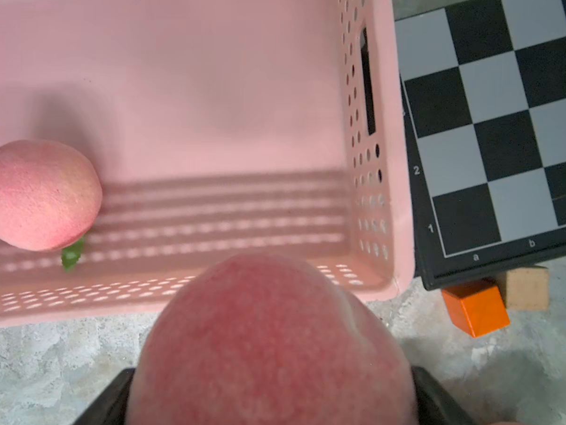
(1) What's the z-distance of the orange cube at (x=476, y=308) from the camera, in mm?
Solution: About 241mm.
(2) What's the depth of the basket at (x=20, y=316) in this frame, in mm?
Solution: About 185mm.
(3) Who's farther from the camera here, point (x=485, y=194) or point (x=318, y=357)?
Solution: Point (x=485, y=194).
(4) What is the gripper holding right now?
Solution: A pink, peach-like fruit
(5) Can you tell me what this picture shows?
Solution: A gripper holds a peach-like object near a pink plastic basket with another one inside, beside a black-and-white checkered board on a grey surface.
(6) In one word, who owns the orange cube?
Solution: Unknown
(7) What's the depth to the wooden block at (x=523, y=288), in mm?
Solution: About 240mm.
